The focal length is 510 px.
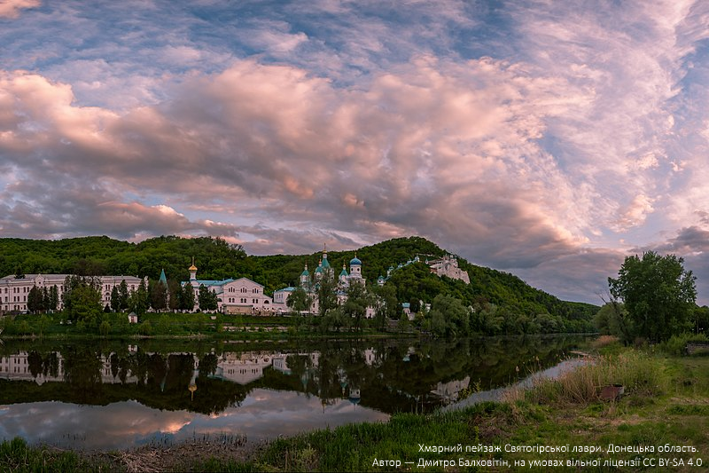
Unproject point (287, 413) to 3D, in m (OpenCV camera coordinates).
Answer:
(-2.61, 6.88, 19.70)

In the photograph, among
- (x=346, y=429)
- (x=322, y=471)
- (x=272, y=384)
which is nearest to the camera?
(x=322, y=471)

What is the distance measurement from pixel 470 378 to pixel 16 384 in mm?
25161

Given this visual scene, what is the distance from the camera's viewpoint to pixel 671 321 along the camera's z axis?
42.0m

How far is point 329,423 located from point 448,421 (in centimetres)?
476

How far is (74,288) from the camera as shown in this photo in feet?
219

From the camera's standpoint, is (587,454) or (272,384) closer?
(587,454)

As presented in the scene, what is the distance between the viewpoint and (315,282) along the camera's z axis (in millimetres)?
77500

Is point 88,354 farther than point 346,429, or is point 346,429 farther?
point 88,354

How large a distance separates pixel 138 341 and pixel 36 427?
42.0m

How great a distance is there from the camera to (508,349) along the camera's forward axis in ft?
189

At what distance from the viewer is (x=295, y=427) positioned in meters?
17.1

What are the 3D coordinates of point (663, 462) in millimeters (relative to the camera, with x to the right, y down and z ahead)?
(6014, 4400, 9836)

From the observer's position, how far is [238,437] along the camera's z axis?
14.7m

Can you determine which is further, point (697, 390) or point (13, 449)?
point (697, 390)

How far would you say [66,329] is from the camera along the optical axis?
6116 centimetres

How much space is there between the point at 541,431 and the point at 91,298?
6231 centimetres

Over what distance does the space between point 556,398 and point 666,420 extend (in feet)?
14.2

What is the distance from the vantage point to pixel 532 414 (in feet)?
47.9

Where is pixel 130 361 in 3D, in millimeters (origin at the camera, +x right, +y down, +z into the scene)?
(-16515, 9222, 37281)

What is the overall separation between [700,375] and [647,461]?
49.7ft

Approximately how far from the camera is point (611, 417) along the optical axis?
14.0m

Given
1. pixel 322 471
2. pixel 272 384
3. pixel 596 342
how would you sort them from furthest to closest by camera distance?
pixel 596 342 > pixel 272 384 > pixel 322 471
